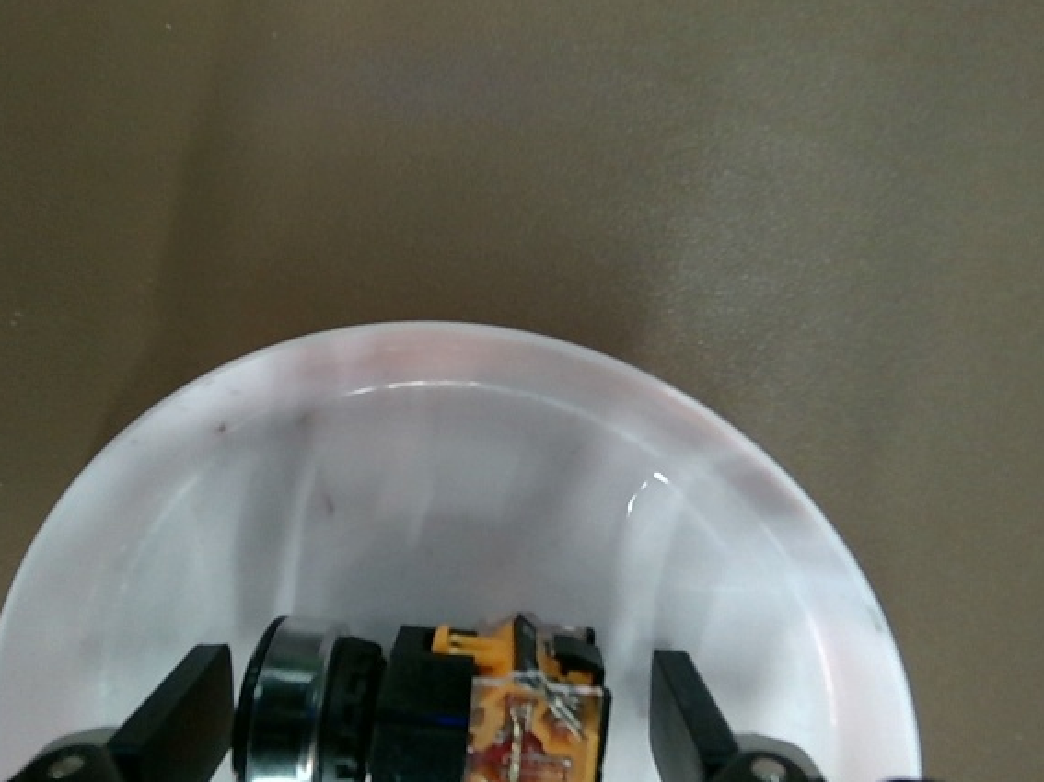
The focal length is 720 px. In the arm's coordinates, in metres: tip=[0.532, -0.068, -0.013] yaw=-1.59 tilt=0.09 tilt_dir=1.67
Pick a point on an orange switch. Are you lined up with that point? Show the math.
Orange switch: pixel (455, 729)
Spot straight below the gripper: (449, 666)
Offset right in the image: about 0.007 m
Offset up in the image: about 0.007 m (measured in the arm's xy plane; from this camera angle, the point appears below the landing spot)
Image right, in the arm's axes = (cos(yaw), sin(yaw)) = (cos(-1.59), sin(-1.59)) = (-0.019, -1.000)
Image up, in the arm's axes = (-sin(yaw), cos(yaw)) = (1.000, -0.019)
Move = offset right * image right + offset up * image up = 0.007 * (-0.019, -1.000) + 0.007 * (1.000, -0.019) = (0.007, -0.007) m
New position = tip + move = (0.532, -0.068) + (0.007, -0.007) = (0.539, -0.075) m
Length of the move = sqrt(0.007^2 + (-0.007)^2) = 0.010 m
Lined up (within 0.02 m)? 0.010 < 0.02, so yes
